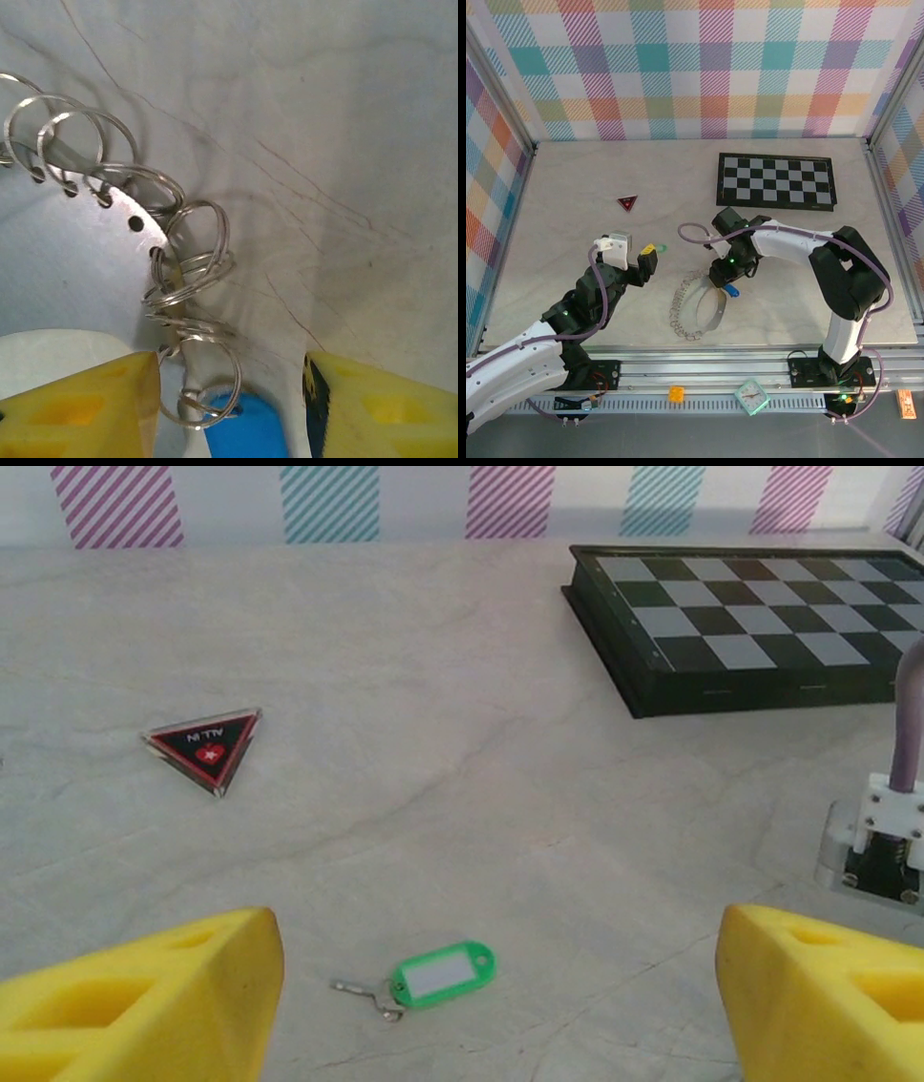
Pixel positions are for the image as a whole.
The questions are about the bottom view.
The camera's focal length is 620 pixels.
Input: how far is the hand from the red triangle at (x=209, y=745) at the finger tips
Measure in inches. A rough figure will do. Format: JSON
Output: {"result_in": 12}
